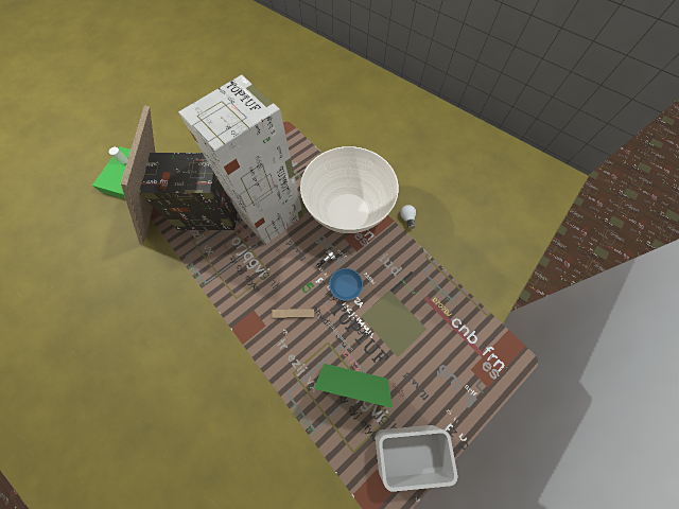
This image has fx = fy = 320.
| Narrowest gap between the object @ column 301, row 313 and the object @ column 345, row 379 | 7.4 centimetres |
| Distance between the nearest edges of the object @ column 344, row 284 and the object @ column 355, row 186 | 6.0 centimetres |
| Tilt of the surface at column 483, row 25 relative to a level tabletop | 90 degrees |
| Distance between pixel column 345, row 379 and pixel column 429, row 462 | 16.4 centimetres |
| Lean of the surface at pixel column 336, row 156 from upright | 16 degrees |
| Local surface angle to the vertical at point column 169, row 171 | 90 degrees |
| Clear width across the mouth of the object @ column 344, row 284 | 5.3 centimetres |
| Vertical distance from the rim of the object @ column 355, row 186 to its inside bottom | 8.4 centimetres |
